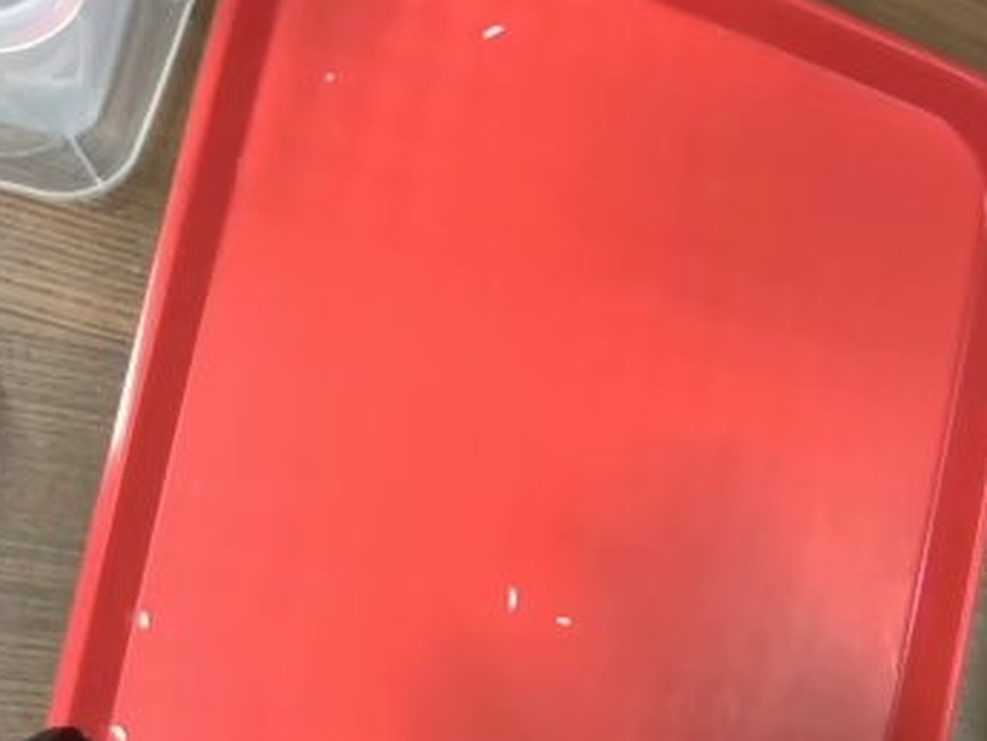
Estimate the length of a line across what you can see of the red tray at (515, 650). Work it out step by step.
True span ≈ 29.7 cm
Edge pixels: (125, 400), (980, 559)
Apparent span = √((980 − 125)² + (559 − 400)²) = 870 px
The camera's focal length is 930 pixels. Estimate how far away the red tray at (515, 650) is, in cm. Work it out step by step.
Distance = focal length × true span / apparent span = 930 × 29.7 / 870 = 31.7 cm
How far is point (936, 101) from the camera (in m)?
0.35
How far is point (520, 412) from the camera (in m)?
0.30
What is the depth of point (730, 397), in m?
0.33
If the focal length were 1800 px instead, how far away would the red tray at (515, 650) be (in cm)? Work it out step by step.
Distance = focal length × true span / apparent span = 1800 × 29.7 / 870 = 61.4 cm
